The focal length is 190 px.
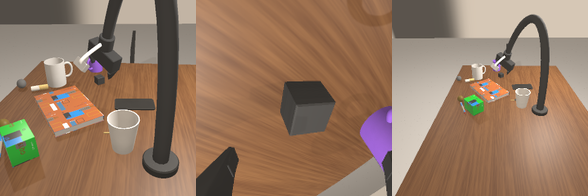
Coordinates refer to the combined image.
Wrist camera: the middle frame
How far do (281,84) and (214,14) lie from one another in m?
0.079

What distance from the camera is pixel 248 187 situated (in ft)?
0.816

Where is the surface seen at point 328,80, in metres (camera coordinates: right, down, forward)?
(0.031, -0.017, 0.171)

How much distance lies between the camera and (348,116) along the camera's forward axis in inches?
8.51

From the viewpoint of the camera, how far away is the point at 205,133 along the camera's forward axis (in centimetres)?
16.3

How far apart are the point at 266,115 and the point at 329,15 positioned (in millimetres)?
104

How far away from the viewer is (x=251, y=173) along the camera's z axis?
0.745 ft

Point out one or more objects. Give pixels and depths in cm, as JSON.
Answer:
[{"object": "block", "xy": [306, 107], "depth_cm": 13.7}]

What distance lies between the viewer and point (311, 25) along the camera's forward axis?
0.436 feet

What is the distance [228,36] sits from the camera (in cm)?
11.9

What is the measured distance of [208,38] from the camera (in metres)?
0.115

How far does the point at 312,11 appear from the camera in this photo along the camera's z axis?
4.96 inches

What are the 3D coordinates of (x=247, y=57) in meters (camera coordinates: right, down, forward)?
(-0.033, -0.030, 0.133)
